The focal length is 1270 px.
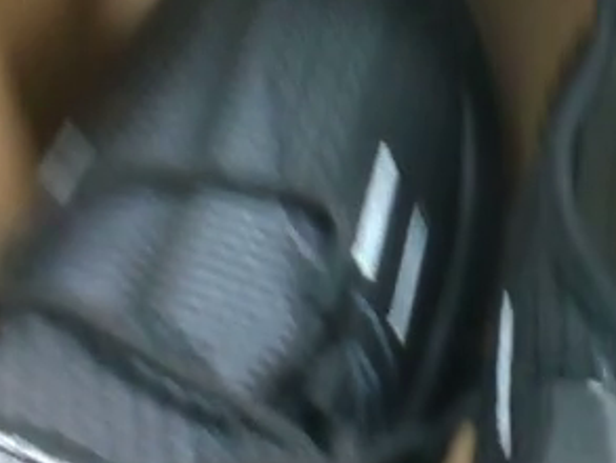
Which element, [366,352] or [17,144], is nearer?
[366,352]

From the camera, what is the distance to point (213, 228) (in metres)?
0.235

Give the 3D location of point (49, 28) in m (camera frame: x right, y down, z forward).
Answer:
(-0.062, -0.049, 0.315)

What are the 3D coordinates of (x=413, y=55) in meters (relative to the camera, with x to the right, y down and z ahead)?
(0.022, -0.037, 0.267)

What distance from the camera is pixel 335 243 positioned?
9.43 inches

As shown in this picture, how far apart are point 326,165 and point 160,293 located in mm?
42

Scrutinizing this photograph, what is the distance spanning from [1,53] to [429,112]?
9.9cm

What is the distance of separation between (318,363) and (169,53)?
7.7cm

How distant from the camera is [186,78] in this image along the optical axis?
0.257 m

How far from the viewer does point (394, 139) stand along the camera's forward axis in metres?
0.256

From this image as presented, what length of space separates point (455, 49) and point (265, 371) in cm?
9.3

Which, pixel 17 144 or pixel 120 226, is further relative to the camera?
pixel 17 144

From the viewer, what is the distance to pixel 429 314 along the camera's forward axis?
0.253 metres

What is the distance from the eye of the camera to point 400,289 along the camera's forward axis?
0.247 m

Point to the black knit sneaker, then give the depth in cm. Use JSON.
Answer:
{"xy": [240, 320], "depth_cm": 22.6}

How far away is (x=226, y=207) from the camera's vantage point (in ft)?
0.781

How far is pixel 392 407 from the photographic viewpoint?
0.793 ft
